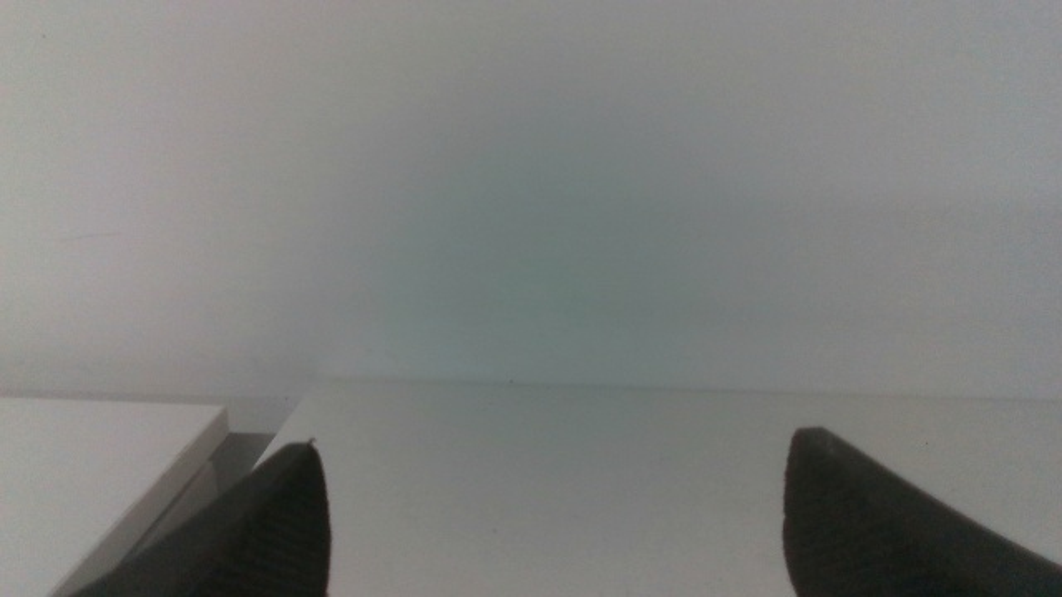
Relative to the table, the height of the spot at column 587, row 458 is 0.0 centimeters.
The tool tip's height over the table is 21.5 centimeters.
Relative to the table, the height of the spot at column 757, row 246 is 13.4 centimeters.
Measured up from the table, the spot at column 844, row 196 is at 17.7 centimeters.
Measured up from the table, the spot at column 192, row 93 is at 24.4 centimeters.
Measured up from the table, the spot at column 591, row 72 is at 26.8 centimeters.
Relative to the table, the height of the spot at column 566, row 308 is 7.3 centimeters.
